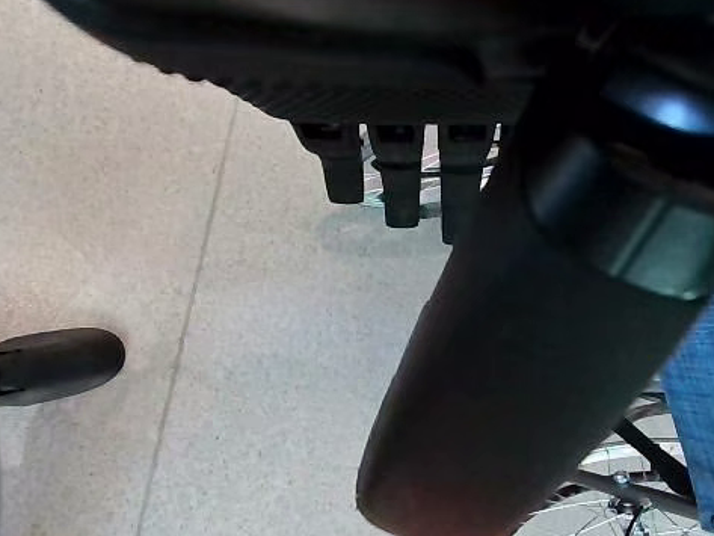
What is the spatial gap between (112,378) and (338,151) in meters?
0.525

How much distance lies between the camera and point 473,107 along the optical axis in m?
0.070

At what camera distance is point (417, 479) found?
0.222 ft

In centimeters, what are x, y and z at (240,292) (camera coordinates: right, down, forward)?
(-13.8, 3.0, 58.9)

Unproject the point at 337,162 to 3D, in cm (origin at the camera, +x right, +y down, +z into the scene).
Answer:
(-0.5, -3.0, 13.2)

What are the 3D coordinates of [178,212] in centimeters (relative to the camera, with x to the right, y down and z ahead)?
(-20.7, -6.6, 58.9)

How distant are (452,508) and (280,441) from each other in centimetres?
54.9

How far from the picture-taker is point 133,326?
0.564m

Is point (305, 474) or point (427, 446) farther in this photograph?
point (305, 474)

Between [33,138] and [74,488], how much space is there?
381 mm

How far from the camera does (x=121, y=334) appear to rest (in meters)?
0.561

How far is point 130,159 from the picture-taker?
23.09 inches

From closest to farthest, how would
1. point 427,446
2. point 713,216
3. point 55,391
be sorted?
point 713,216
point 427,446
point 55,391

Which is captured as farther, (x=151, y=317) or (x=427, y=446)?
(x=151, y=317)

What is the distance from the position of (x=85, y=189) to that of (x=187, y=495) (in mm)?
364

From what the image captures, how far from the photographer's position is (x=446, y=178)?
14.5 centimetres

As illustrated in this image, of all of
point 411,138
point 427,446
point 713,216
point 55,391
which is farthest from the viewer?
point 55,391

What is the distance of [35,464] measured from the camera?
1.719 feet

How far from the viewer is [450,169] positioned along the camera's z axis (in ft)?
0.438

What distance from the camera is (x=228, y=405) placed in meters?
0.571

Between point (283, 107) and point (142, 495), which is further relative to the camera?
point (142, 495)

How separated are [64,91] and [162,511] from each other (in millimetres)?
484
